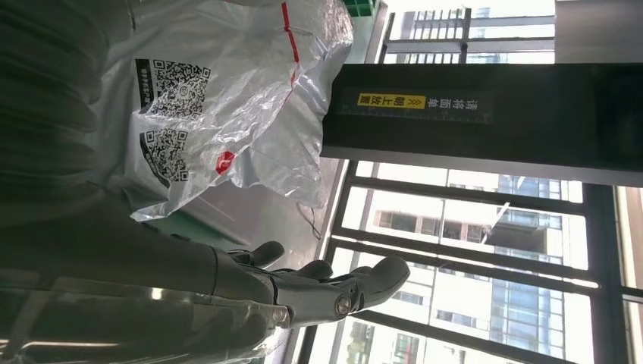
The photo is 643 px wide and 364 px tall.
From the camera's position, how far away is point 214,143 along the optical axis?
21.7cm

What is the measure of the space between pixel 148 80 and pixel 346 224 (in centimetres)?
328.5

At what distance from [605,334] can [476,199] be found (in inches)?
51.20

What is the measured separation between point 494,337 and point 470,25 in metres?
3.133

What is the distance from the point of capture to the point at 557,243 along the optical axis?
102.95 inches

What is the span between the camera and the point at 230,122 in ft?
0.705

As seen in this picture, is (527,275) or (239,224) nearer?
(239,224)

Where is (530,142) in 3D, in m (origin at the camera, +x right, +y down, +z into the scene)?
(0.241, -0.050, 0.372)

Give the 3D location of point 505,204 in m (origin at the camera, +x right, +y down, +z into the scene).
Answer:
(1.659, 0.161, 2.908)

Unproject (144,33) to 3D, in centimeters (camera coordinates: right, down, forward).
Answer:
(-9.5, -8.2, 17.5)

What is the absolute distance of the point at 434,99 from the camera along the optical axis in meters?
0.429

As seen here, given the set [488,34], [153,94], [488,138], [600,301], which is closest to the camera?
[153,94]

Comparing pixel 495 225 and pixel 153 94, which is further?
pixel 495 225

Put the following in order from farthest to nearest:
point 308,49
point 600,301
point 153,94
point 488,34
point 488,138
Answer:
point 488,34 → point 600,301 → point 488,138 → point 308,49 → point 153,94

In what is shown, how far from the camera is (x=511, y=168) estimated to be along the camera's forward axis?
0.382 meters

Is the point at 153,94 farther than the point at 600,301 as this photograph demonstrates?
No

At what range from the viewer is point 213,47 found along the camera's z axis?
0.646ft

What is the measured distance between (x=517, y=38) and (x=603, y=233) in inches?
79.72

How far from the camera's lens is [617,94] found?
0.365m

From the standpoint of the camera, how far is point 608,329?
2.217 meters

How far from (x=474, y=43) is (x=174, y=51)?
12.914 ft

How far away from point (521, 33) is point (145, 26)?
4021 mm

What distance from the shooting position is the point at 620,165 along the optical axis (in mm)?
338
